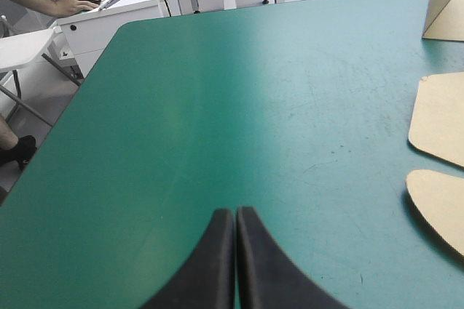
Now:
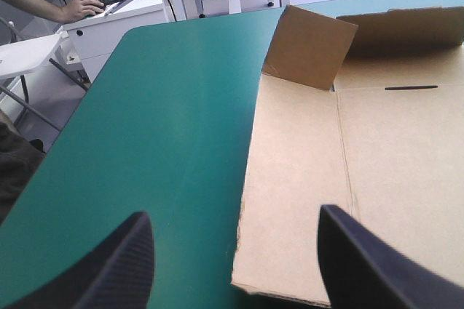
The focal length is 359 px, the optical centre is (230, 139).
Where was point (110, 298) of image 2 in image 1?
on the gripper
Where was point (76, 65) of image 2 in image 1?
[69, 60]
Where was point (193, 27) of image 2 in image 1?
[188, 23]
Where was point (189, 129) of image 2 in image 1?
[183, 124]
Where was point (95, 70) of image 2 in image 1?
[88, 66]
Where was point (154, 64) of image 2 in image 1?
[148, 59]
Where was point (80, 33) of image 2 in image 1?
[74, 28]
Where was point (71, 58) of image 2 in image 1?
[64, 53]
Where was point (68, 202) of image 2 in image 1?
[60, 196]
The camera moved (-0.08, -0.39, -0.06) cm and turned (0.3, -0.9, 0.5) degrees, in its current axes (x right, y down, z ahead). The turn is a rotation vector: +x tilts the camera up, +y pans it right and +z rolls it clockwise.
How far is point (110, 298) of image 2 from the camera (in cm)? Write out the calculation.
In image 1: it moves with the camera, so can't triangulate
Depth: about 8.3 cm
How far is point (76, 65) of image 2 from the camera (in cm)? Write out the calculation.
In image 1: (69, 60)
Lens distortion: small
Without the rotation = (69, 60) rotated by (-0.3, 0.9, -0.5) degrees = (75, 64)
Shift in x = 75 - 76 = -1 px, too small to triangulate
Depth: about 206.5 cm
